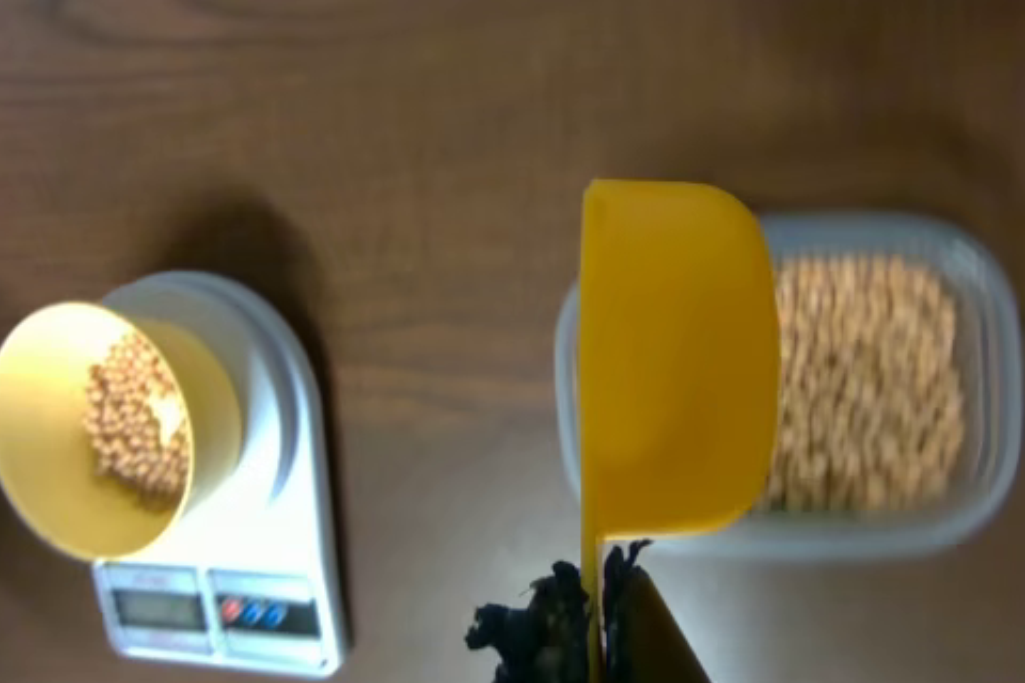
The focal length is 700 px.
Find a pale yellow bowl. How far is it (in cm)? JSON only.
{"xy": [90, 517], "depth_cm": 33.6}
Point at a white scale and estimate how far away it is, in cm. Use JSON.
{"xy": [223, 598], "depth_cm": 38.2}
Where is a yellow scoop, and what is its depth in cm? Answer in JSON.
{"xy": [677, 336], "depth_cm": 9.9}
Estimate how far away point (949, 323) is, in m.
0.253
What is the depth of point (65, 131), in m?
0.394
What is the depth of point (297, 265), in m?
0.368
